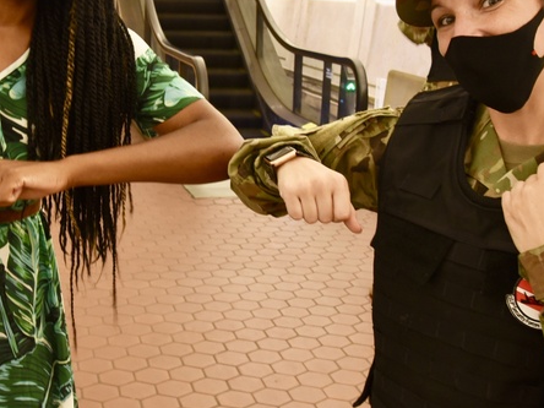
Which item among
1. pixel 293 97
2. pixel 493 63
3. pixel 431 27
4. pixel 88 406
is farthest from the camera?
pixel 293 97

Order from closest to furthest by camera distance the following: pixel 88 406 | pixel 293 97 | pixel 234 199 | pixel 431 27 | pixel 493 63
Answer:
pixel 493 63 → pixel 431 27 → pixel 88 406 → pixel 234 199 → pixel 293 97

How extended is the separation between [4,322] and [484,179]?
0.86 meters

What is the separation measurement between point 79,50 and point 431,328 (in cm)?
78

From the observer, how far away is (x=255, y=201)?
4.75ft

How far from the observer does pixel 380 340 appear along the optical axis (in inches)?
57.7

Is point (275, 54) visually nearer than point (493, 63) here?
No

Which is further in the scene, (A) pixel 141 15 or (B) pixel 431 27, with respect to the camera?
(A) pixel 141 15

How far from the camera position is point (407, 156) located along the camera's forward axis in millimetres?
1407

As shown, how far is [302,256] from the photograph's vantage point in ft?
17.8

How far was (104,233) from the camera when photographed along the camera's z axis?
1618mm

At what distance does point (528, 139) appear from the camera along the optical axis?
52.1 inches

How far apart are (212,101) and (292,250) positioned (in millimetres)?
3191

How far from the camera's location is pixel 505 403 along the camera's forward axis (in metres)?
1.29

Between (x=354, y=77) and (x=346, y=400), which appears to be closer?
(x=346, y=400)

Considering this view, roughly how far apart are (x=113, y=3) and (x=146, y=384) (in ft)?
7.99

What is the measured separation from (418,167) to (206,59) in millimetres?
7796

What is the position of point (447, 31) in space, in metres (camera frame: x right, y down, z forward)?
(0.28, -0.27, 1.27)

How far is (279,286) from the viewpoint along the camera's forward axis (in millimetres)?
4874

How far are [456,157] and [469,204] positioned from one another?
0.31 ft

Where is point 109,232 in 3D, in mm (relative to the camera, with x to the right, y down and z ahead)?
(-334, 57, 1623)

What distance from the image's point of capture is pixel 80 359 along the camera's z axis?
150 inches

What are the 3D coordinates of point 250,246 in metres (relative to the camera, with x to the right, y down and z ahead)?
(-0.15, 0.29, 5.58)
